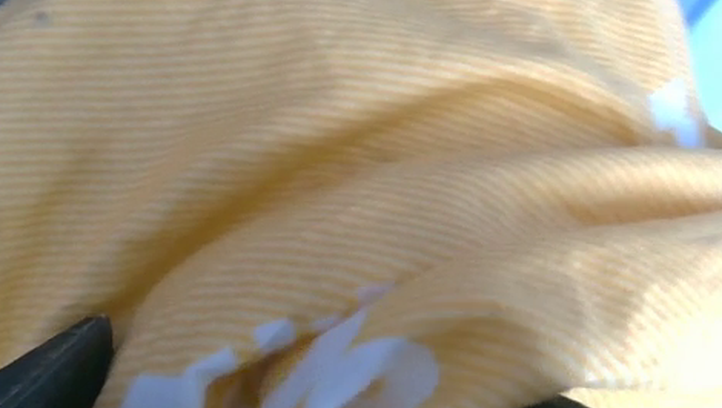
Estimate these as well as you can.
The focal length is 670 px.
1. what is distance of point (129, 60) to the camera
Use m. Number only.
0.147
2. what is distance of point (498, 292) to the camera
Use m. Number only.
0.112
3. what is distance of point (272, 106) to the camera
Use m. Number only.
0.144
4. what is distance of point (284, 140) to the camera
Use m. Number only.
0.140
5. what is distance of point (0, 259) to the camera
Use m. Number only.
0.134
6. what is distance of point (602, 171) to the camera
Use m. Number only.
0.151
